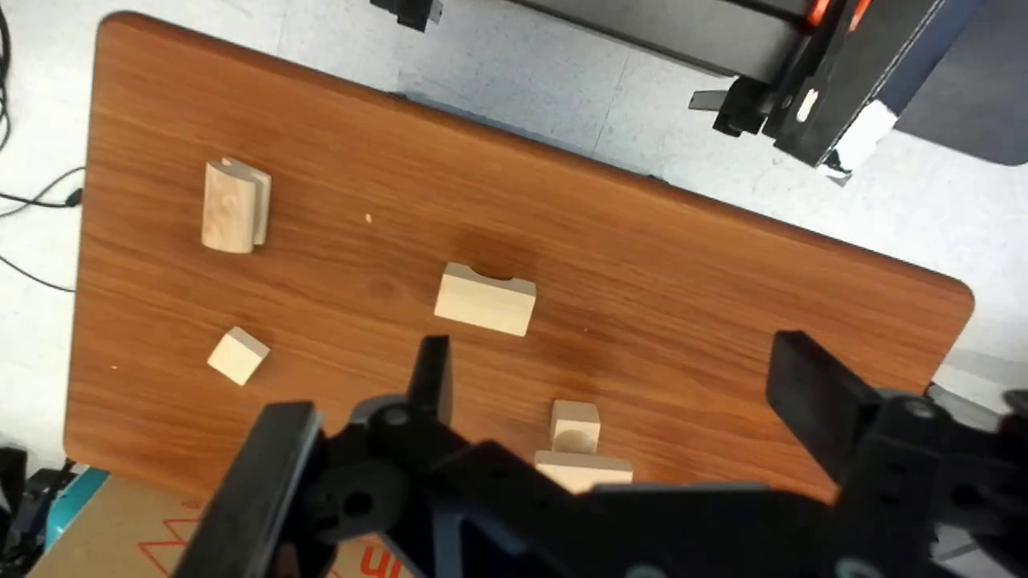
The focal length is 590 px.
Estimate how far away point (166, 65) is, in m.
0.375
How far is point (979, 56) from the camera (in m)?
0.378
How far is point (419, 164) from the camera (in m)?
0.385
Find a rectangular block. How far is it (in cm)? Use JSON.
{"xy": [483, 302], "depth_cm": 38.4}
